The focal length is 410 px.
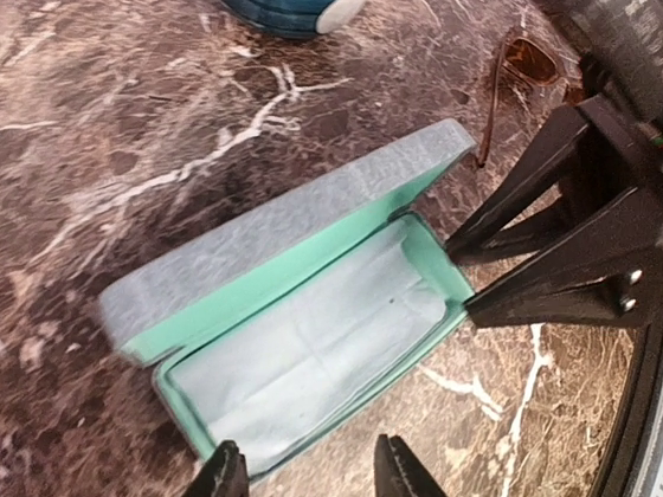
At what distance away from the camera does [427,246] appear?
21.9cm

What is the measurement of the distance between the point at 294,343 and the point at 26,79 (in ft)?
0.78

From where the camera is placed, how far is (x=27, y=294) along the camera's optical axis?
0.523 ft

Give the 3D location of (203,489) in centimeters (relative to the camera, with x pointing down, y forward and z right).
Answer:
(4.8, 6.8, -2.5)

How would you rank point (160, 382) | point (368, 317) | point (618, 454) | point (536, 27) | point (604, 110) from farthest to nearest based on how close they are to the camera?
1. point (536, 27)
2. point (618, 454)
3. point (368, 317)
4. point (160, 382)
5. point (604, 110)

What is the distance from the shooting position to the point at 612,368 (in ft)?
0.82

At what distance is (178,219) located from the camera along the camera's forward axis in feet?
0.65

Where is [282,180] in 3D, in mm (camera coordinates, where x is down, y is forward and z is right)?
(-38, 222, -27)

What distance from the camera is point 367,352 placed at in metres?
0.20

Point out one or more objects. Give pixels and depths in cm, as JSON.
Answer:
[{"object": "thin-framed brown-lensed sunglasses", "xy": [528, 62], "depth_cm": 32.8}]

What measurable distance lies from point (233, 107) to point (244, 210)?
0.229 ft

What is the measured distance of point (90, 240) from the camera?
0.18 m

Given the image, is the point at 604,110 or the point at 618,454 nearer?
the point at 604,110

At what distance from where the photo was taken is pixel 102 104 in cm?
20.6

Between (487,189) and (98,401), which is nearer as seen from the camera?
(98,401)

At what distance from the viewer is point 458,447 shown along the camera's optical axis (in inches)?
7.80

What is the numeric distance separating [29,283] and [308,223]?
0.15 m

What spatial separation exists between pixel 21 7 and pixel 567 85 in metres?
0.48
